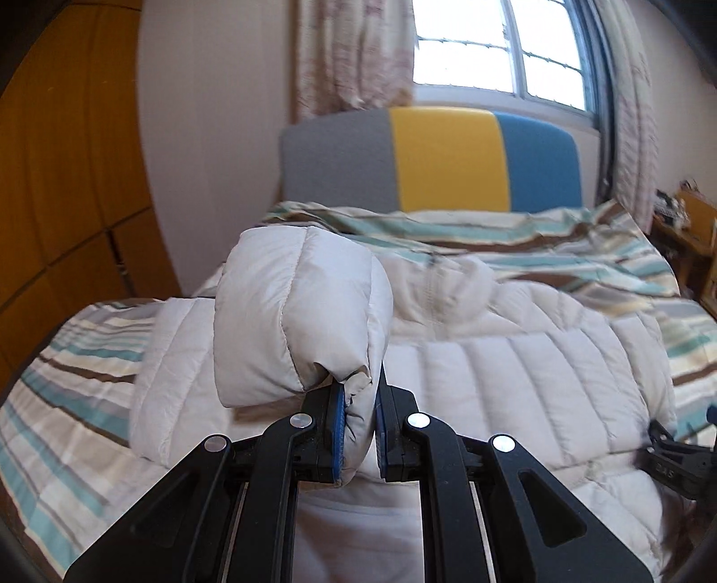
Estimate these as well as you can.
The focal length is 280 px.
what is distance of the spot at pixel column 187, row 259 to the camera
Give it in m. 1.407
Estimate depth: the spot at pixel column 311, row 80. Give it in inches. 31.2
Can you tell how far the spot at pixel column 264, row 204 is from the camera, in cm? 120.1
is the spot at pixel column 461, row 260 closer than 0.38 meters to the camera Yes
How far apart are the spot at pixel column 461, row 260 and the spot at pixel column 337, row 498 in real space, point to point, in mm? 268
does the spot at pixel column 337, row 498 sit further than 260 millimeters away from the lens No
